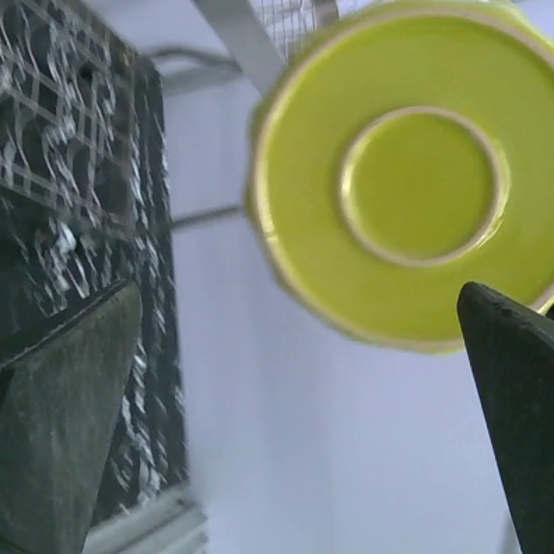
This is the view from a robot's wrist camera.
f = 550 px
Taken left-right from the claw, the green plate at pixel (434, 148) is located 6.1 centimetres to the right.
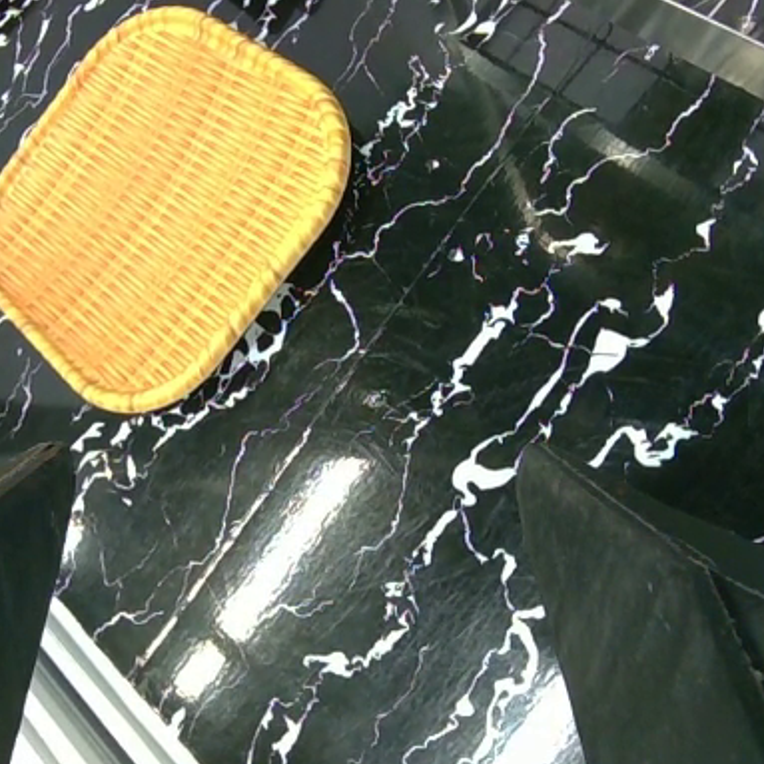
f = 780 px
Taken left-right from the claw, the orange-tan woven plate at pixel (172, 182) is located 6.9 centimetres to the left.
